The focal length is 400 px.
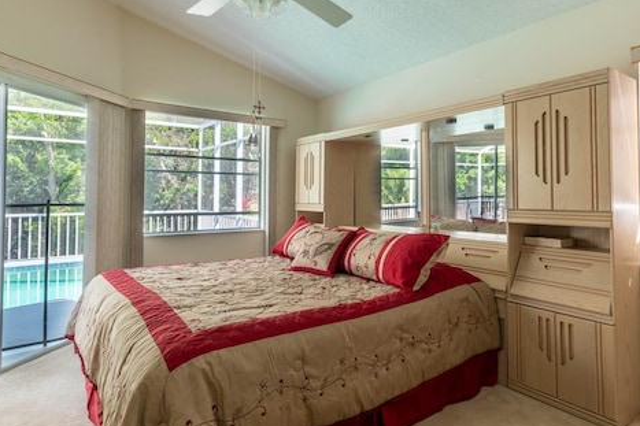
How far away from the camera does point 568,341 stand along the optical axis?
6.87 feet

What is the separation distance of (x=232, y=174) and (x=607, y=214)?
3.73 m

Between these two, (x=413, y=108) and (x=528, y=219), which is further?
(x=413, y=108)

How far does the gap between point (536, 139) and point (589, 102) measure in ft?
1.11

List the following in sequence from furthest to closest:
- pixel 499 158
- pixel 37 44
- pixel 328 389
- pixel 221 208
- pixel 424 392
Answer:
pixel 221 208
pixel 37 44
pixel 499 158
pixel 424 392
pixel 328 389

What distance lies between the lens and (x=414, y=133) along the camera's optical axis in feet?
11.3

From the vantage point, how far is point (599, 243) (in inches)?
90.2

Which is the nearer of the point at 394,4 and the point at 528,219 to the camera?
the point at 528,219

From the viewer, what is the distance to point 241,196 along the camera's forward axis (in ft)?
15.5

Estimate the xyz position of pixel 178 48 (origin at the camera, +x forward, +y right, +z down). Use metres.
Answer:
(4.27, -1.40, -1.67)

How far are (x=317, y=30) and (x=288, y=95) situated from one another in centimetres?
147

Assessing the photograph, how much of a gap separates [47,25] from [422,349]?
12.0 ft

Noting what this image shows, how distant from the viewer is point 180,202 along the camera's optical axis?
4.39 metres

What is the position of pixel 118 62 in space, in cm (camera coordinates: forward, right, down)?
(396, -184, -139)

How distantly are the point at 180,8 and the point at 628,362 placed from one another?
169 inches

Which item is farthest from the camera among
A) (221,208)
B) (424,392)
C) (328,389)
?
(221,208)

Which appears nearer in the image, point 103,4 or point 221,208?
point 103,4

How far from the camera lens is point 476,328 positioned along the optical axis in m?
2.38

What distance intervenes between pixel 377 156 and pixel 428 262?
1.86 meters

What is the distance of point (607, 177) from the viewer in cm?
194

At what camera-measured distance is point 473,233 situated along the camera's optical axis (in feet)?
9.80

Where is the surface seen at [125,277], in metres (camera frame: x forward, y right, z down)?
(2.74, -1.25, 0.42)

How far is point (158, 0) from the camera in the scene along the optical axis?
3.68 m
